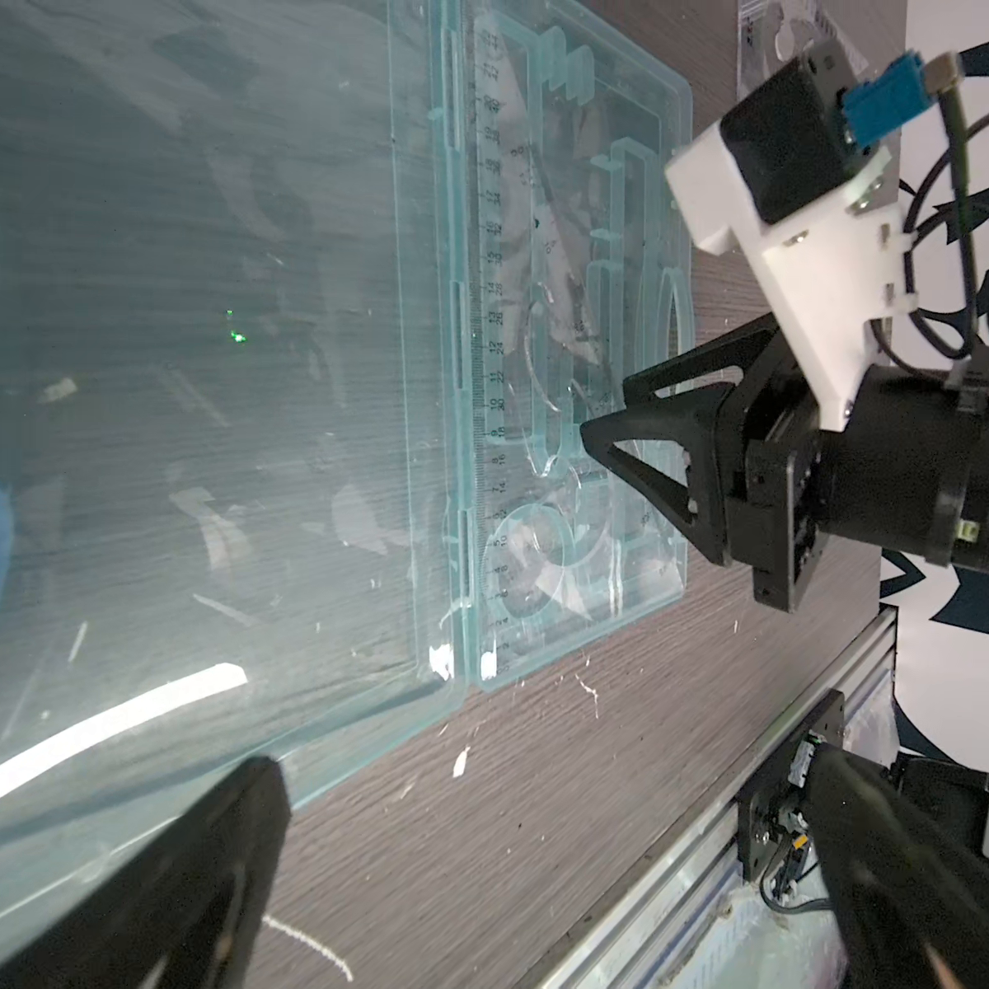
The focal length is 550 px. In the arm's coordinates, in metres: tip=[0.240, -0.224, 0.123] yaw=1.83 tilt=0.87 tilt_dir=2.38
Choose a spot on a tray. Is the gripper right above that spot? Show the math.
Tray: at (588, 258)
Spot straight below the gripper: (286, 641)
Error right in the picture ≈ 0.138 m
Error up in the picture ≈ 0.136 m
Picture right, in the arm's axes = (cos(yaw), sin(yaw)) = (cos(1.83), sin(1.83)) = (-0.256, 0.967)
Picture up, in the arm's axes = (-sin(yaw), cos(yaw)) = (-0.967, -0.256)
Move = error right × picture right + error up × picture up = 0.138 × (-0.256, 0.967) + 0.136 × (-0.967, -0.256) = (-0.167, 0.099) m
Goal = tip + move = (0.240, -0.224) + (-0.167, 0.099) = (0.073, -0.125) m
Length of the move = √((-0.167)² + 0.099²) = 0.194 m
Lined up (within 0.02 m)? 0.194 ≥ 0.02, so no
